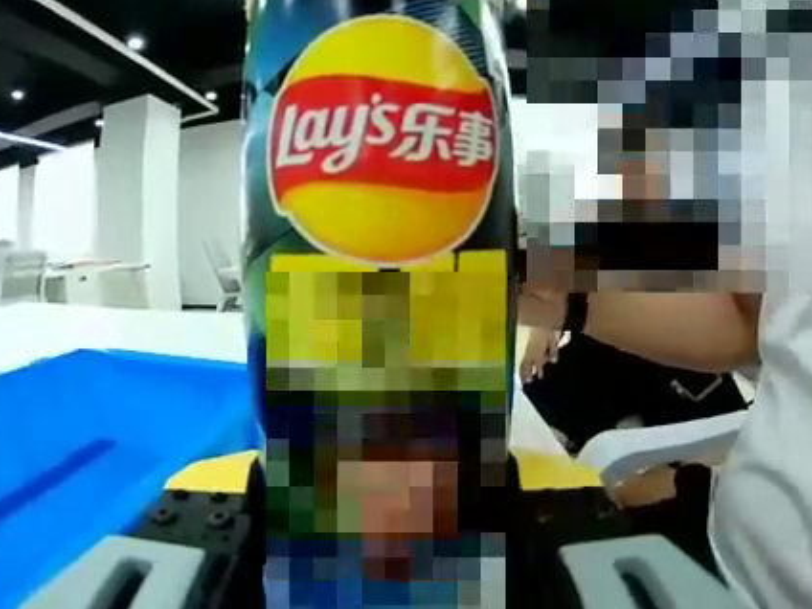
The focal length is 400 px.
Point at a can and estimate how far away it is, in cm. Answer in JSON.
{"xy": [376, 104], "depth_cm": 6.2}
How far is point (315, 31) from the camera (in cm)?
6.3
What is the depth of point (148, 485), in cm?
9.2
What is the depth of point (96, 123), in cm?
397.2
